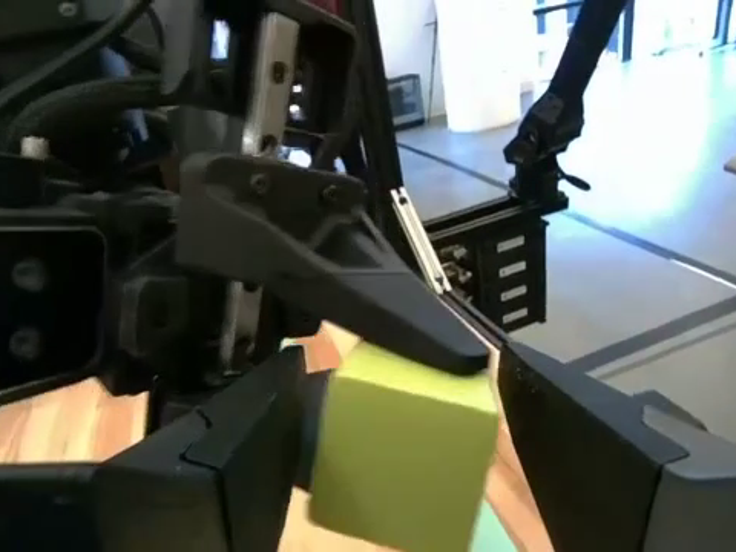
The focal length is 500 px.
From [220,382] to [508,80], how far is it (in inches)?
198.75

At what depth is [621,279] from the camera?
2107mm

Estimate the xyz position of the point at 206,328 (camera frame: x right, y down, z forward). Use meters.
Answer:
(-0.048, 0.016, 0.147)

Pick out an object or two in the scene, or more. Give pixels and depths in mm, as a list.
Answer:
- light green block [407, 445]: 81 mm

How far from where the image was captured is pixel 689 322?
1778mm

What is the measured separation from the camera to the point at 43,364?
0.128m

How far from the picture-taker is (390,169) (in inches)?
25.53

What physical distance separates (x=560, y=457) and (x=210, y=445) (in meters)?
0.055

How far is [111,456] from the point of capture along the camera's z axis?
45.8 centimetres

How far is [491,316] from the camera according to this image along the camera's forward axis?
78.0 cm

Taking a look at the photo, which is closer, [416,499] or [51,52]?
[416,499]

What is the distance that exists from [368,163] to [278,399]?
0.588m

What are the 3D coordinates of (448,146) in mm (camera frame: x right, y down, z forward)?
(738, -1197, 4616)

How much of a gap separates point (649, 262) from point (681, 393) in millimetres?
864

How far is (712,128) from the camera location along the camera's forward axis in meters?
3.552

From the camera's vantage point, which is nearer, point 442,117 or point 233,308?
point 233,308

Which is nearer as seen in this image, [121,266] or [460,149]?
[121,266]

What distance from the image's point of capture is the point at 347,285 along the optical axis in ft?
0.340
